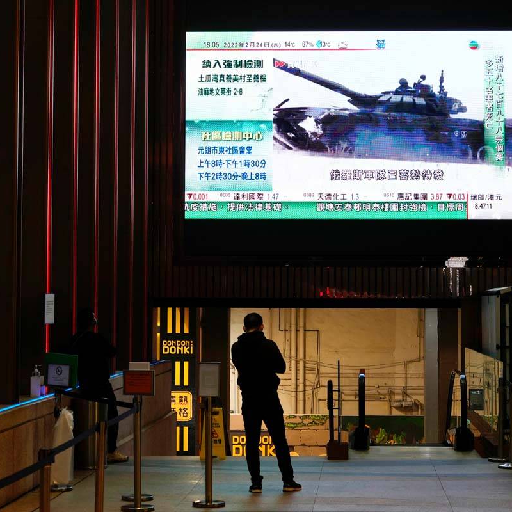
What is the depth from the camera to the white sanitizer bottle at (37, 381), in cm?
852.3
